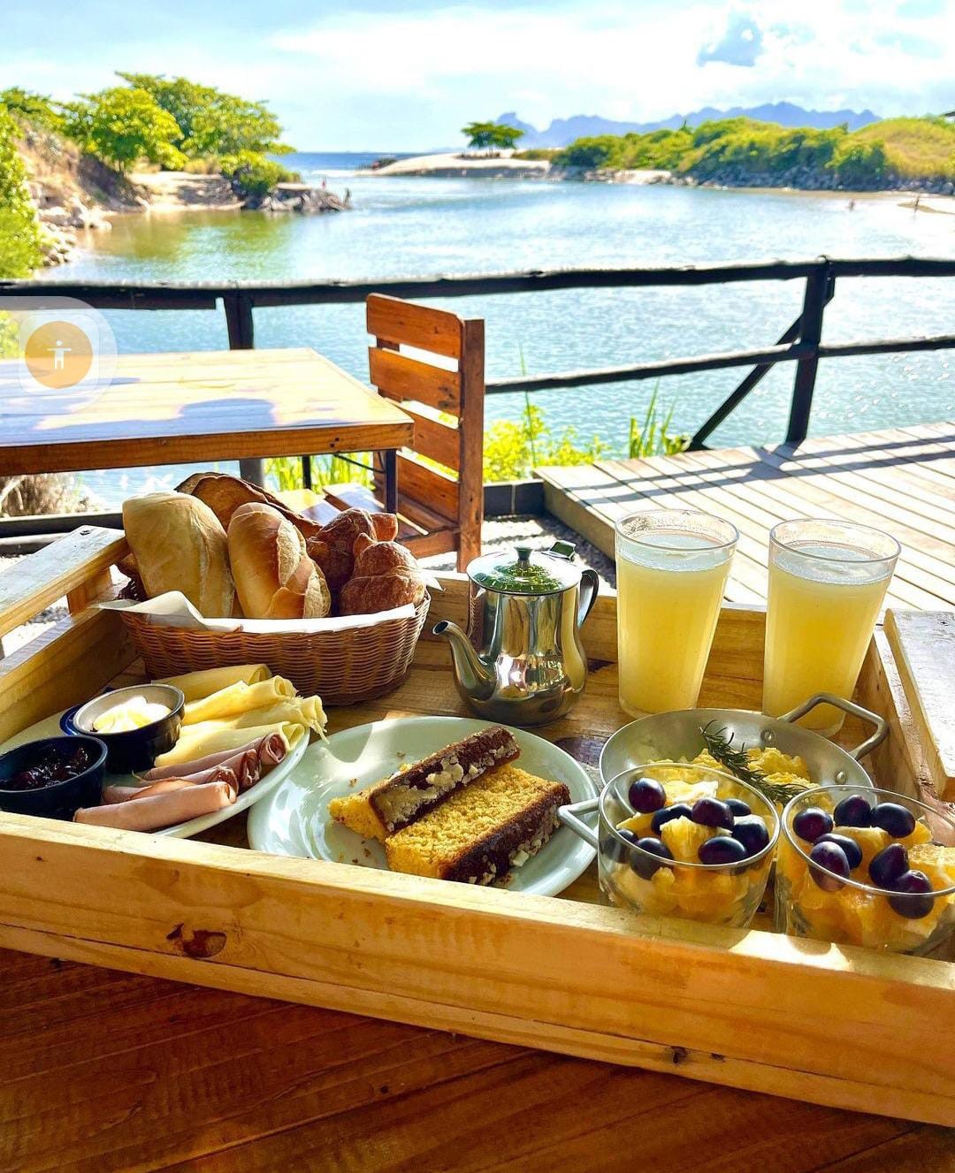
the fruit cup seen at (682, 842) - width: 4 inches
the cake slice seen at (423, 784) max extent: 4 inches
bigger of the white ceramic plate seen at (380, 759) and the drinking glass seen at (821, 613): the white ceramic plate
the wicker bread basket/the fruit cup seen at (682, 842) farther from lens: the wicker bread basket
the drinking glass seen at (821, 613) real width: 3 inches
